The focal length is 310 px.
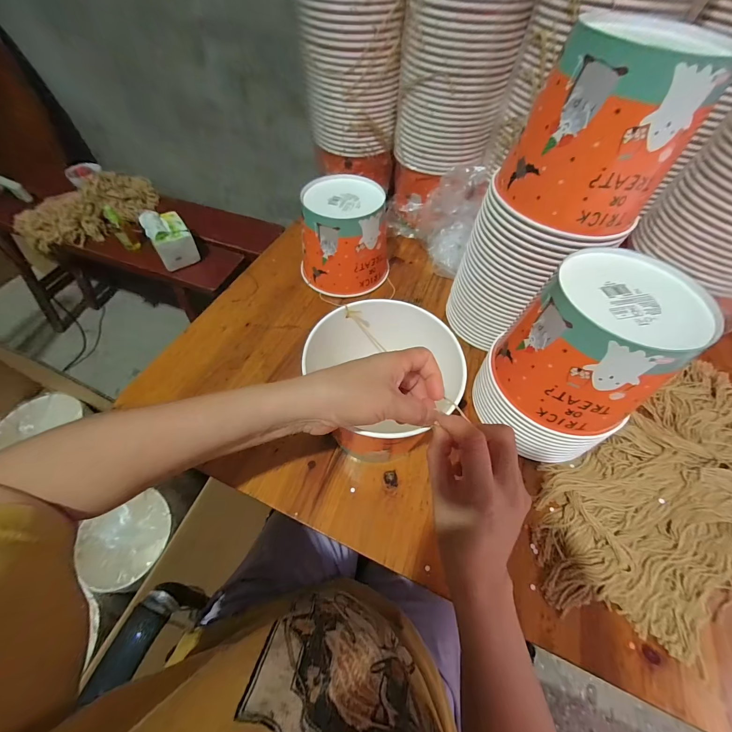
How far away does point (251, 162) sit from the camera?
1072 mm

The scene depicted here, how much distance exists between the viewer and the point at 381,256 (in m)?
0.54

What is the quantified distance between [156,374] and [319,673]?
42.3cm

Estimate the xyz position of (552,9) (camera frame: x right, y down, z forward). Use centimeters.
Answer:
(21.8, -41.6, 36.5)

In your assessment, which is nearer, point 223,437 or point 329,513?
point 223,437

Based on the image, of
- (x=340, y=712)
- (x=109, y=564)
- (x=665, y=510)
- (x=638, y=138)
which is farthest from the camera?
(x=109, y=564)

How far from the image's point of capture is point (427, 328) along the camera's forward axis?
1.140 feet

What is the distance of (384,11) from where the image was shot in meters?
0.42

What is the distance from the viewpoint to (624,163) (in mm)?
272

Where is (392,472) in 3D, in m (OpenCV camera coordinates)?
(0.033, 0.132, 0.386)

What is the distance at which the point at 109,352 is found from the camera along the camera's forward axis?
1.35 m

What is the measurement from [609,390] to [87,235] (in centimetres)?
126.6

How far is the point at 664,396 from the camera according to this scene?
1.483 feet

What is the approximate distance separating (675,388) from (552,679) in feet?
2.67

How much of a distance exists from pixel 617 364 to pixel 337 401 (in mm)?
235

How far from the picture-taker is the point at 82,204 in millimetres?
900

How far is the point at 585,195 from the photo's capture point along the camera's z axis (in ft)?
0.97

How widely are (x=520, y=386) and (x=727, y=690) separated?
327mm

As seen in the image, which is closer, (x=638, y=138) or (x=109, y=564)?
(x=638, y=138)

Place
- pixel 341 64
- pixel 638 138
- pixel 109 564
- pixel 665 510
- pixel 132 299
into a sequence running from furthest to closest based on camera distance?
pixel 132 299
pixel 109 564
pixel 341 64
pixel 665 510
pixel 638 138

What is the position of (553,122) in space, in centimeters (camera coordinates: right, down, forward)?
(17.0, -22.1, 28.4)

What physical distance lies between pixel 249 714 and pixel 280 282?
0.53 meters

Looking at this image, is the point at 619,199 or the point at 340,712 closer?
the point at 340,712
